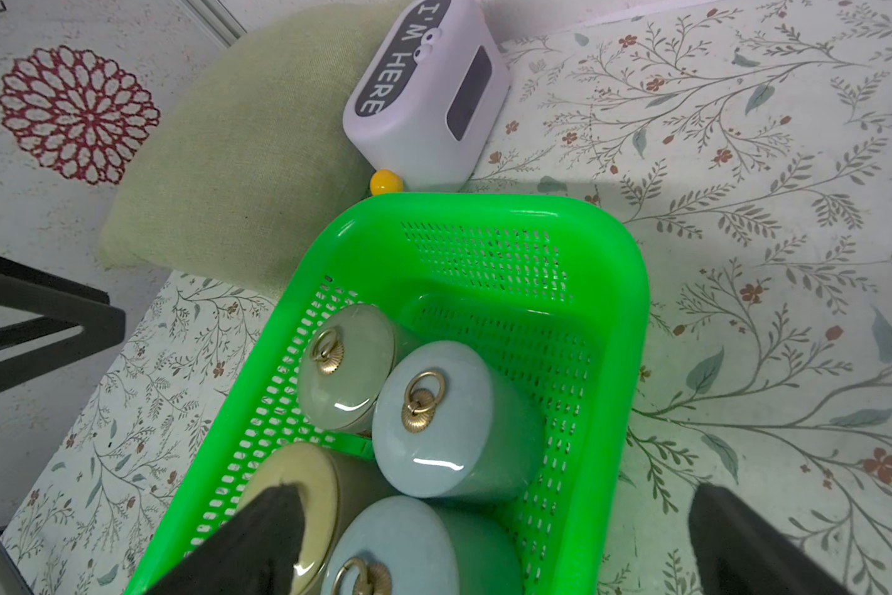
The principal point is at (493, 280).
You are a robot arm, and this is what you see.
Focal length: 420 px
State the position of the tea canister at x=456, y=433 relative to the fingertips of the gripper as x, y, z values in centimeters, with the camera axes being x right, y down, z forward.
[-2.1, 2.7, 12.4]

